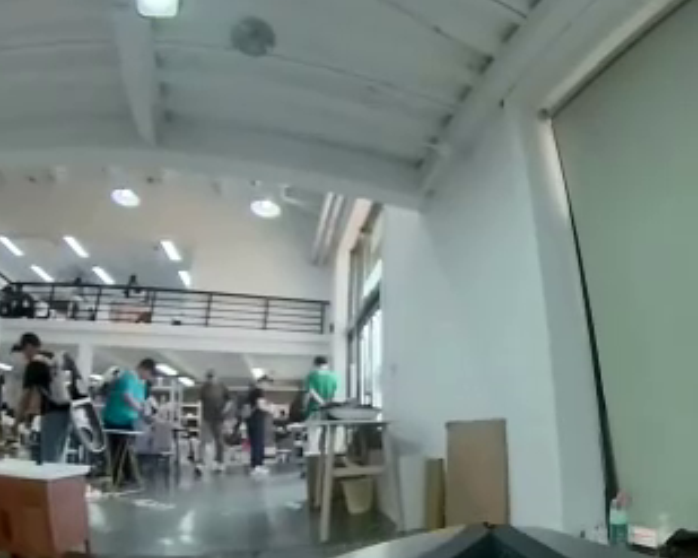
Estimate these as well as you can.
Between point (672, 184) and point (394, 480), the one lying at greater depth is point (394, 480).
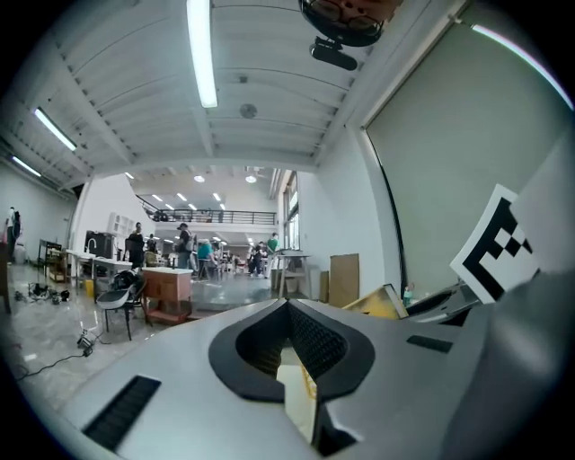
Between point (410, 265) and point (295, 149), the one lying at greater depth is point (295, 149).
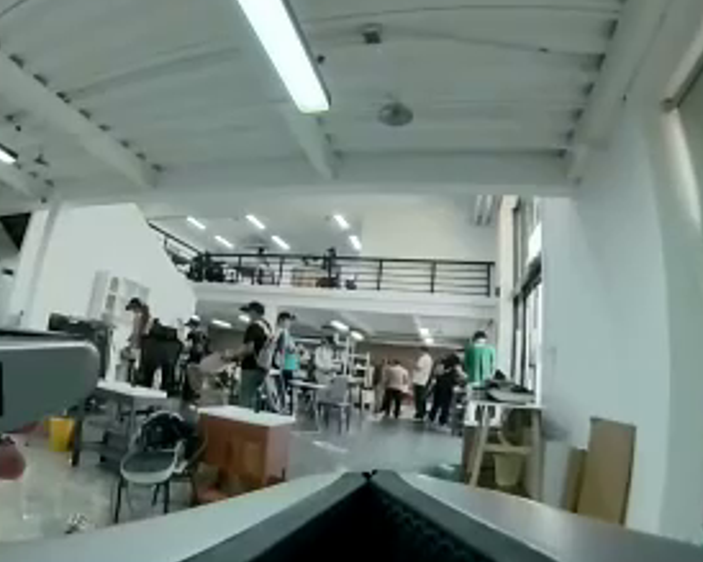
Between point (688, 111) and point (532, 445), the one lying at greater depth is point (532, 445).
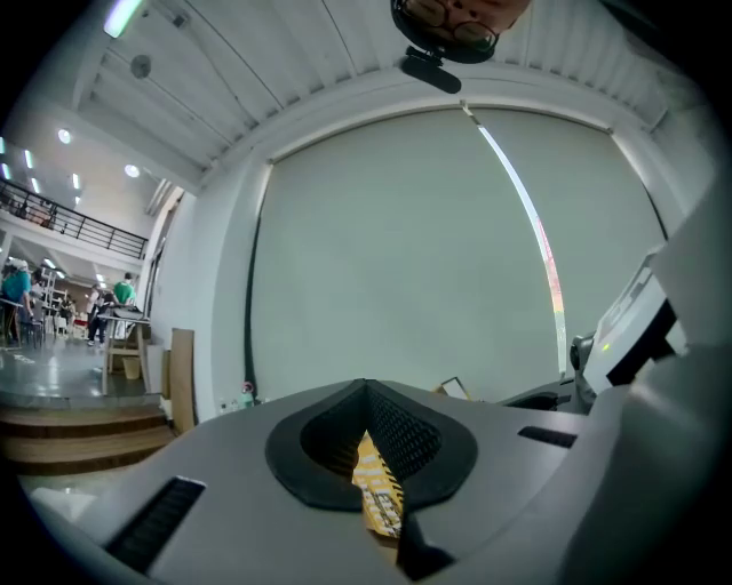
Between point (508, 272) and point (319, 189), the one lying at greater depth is point (319, 189).
